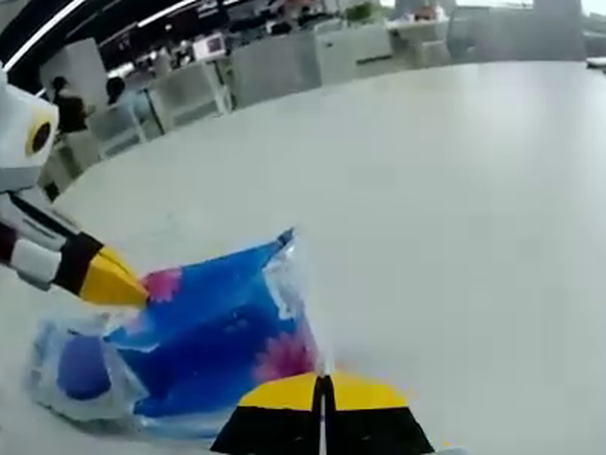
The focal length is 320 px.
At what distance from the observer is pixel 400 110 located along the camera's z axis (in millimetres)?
552

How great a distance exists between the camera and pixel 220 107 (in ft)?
7.98

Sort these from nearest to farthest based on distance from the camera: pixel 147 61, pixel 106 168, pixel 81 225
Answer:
pixel 81 225 → pixel 106 168 → pixel 147 61

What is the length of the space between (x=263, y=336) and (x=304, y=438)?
86mm

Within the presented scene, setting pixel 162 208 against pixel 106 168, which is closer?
pixel 162 208

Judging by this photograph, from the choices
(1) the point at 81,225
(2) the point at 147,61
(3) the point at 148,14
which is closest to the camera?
(1) the point at 81,225

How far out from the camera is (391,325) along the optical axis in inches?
8.59

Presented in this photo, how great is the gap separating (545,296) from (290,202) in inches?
11.58

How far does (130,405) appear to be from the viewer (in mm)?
151

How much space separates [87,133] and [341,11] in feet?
14.13

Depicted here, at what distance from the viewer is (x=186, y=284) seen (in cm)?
19.2

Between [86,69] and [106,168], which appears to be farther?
[86,69]

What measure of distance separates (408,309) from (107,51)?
152.81 inches

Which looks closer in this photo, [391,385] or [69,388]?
[391,385]

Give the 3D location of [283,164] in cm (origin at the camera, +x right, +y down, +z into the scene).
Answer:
(-3.0, -9.7, 48.8)

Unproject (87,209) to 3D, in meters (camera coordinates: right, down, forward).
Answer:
(-0.501, -0.041, 0.632)

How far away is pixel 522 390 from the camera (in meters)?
0.14

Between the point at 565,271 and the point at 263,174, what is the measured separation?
1.328 feet

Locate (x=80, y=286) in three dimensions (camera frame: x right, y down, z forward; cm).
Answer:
(-13.5, 3.5, 15.9)

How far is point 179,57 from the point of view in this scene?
3.01 metres

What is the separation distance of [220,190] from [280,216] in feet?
0.48

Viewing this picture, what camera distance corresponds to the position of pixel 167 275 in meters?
0.20

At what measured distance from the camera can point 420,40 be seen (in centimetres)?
266.0
